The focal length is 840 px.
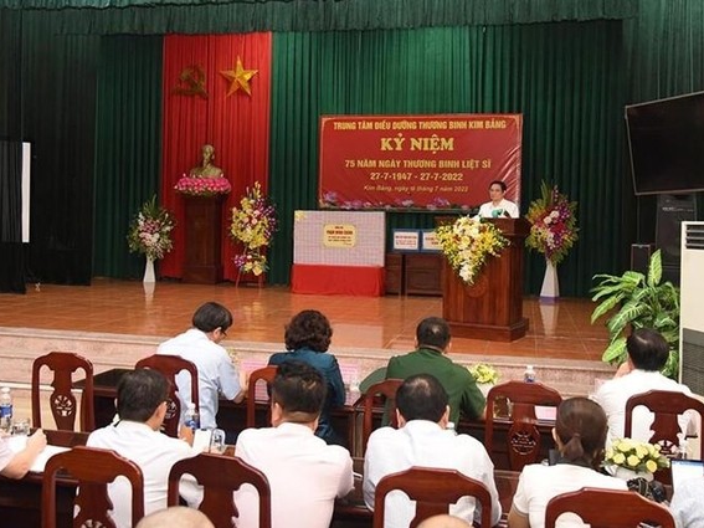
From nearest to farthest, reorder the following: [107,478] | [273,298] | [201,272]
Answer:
[107,478] → [273,298] → [201,272]

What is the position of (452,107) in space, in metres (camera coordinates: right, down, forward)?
(1.36, -2.11, 11.37)

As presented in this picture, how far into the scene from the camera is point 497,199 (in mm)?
7650

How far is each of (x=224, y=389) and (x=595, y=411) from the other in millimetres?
2012

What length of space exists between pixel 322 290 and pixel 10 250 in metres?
3.75

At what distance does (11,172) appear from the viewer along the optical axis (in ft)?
32.4

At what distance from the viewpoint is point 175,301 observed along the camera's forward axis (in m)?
9.41

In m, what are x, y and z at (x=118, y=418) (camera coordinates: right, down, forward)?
(-0.75, 0.50, 2.70)

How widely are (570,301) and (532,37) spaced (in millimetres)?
3515

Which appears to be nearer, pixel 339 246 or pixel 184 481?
pixel 184 481

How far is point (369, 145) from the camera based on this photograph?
11.6 m

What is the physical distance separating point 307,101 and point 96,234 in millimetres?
3901

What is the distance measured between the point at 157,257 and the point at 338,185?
9.27ft

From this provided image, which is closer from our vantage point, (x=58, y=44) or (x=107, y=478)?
(x=107, y=478)

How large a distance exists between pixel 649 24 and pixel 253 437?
18.6 feet

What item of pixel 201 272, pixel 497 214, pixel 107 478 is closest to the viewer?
pixel 107 478

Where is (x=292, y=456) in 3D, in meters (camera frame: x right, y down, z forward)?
(-0.17, 0.56, 2.44)

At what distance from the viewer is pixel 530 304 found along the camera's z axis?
10.1 meters

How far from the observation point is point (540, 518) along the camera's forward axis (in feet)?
7.11

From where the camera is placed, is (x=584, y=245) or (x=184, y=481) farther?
(x=584, y=245)

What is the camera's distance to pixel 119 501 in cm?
245

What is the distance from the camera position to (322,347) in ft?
12.4

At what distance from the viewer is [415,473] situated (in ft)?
6.84
